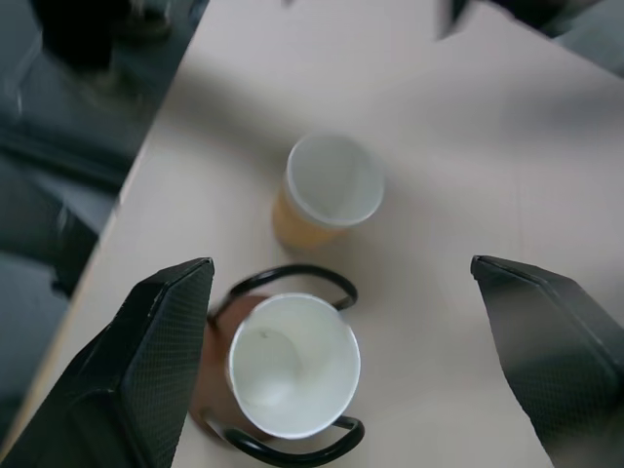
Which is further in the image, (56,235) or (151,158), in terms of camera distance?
(56,235)

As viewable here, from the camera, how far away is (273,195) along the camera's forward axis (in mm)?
342

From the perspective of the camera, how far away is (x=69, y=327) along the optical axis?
0.850ft

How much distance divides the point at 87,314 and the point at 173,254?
0.232 ft

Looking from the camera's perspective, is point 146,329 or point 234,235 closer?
point 146,329

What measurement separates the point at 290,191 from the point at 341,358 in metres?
0.112

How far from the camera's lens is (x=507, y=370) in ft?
0.285

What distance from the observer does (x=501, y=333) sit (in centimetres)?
9.0

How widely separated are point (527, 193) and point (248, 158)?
1.112 ft

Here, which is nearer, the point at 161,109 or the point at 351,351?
the point at 351,351

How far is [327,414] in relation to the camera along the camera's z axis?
8.36 inches

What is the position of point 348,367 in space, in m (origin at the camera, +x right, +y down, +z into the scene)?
(0.024, 0.077, 0.222)

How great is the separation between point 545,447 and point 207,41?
41.3 cm

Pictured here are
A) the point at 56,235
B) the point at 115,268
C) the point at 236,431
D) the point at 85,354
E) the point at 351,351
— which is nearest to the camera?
the point at 85,354

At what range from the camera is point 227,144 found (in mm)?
345

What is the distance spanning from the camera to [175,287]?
0.252 feet

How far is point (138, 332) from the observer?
0.211 ft

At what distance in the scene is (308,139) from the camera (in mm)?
279

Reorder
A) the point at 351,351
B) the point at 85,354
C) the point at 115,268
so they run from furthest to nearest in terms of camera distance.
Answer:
1. the point at 115,268
2. the point at 351,351
3. the point at 85,354

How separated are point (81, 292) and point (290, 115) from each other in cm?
24.1

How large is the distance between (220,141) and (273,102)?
7.4 centimetres

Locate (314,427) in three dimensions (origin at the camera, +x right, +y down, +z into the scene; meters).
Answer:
(0.004, 0.102, 0.203)

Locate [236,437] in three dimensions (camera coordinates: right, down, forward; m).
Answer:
(-0.031, 0.090, 0.170)
